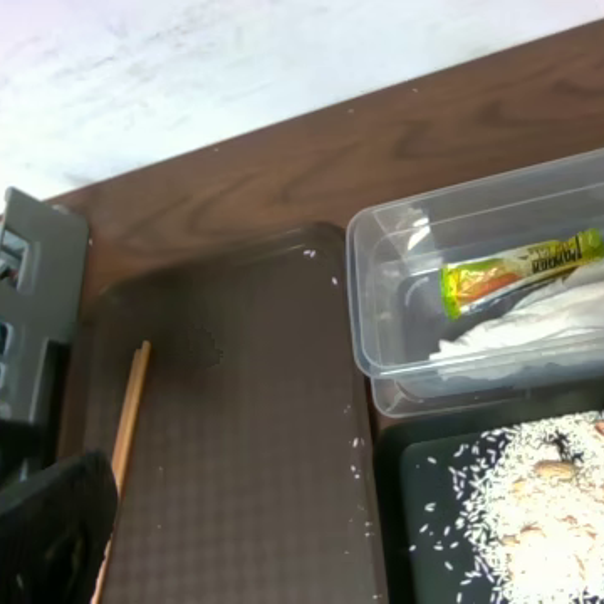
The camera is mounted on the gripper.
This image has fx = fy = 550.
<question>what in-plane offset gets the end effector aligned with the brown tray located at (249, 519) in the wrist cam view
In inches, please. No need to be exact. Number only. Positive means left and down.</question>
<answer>4, 11</answer>
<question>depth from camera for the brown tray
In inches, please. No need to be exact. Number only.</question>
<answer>17</answer>
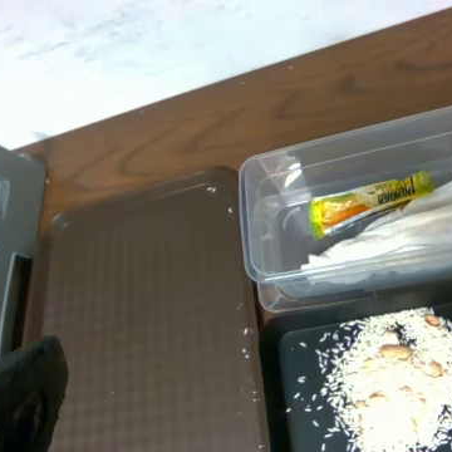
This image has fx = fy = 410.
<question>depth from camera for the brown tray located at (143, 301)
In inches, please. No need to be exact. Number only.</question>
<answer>19</answer>
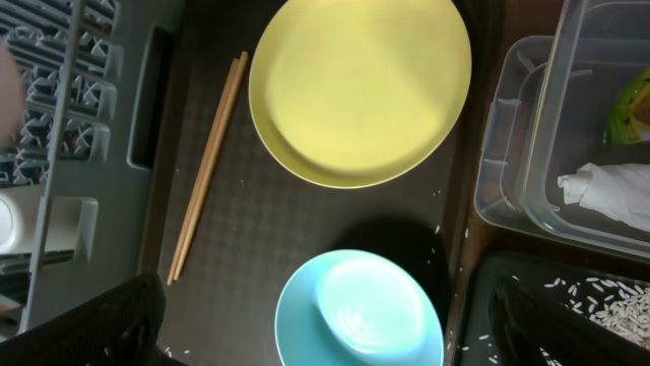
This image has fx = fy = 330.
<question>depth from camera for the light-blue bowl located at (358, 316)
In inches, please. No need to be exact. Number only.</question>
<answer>11</answer>
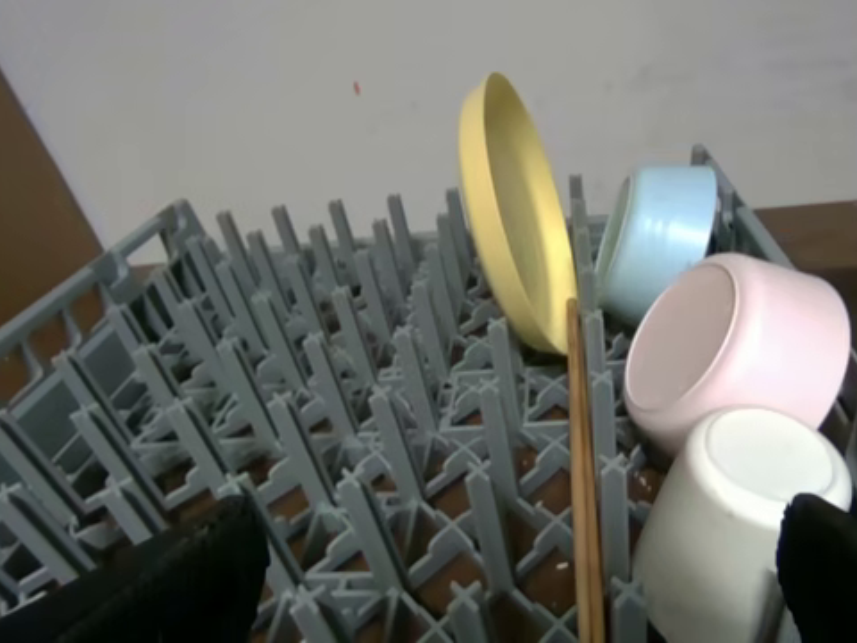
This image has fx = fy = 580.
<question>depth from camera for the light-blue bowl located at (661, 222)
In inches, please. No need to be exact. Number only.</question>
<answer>13</answer>
